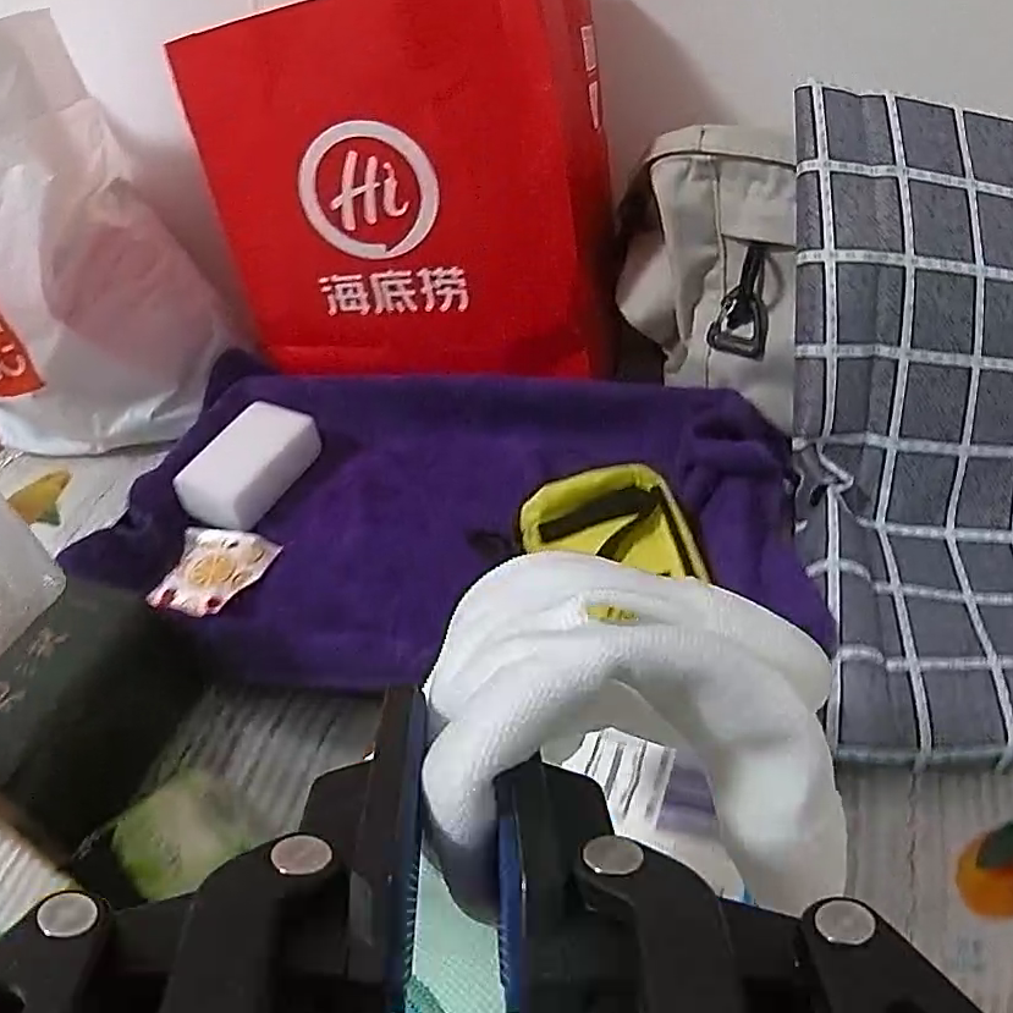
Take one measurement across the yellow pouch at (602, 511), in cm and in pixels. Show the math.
Physical size ≈ 7.8 cm
Endpoints: (528, 499), (692, 527)
Apparent size = √((692 - 528)² + (527 - 499)²) = 166 px
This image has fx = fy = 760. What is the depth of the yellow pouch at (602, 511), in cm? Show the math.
Depth = focal length × physical size / apparent size = 760 × 7.8 / 166 = 35.7 cm
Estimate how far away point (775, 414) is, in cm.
38.4
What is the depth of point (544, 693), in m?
0.092
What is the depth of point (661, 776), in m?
0.212
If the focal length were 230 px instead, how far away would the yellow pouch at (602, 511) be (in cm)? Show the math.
Depth = focal length × physical size / apparent size = 230 × 7.8 / 166 = 10.8 cm
